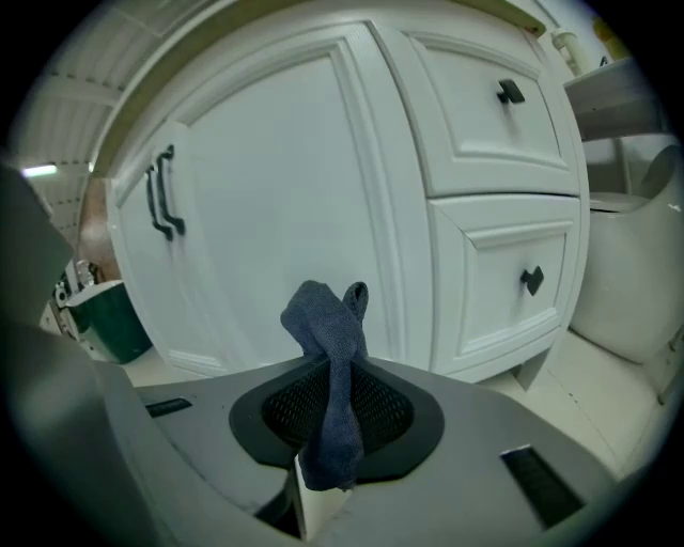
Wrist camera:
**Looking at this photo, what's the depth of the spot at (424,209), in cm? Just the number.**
12.9

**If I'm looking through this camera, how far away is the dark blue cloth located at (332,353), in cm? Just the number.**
9.8

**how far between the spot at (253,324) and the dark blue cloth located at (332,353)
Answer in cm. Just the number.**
14.4

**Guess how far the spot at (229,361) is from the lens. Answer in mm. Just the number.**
226

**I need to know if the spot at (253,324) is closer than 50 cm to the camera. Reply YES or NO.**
YES.

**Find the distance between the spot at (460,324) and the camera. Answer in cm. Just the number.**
16.2

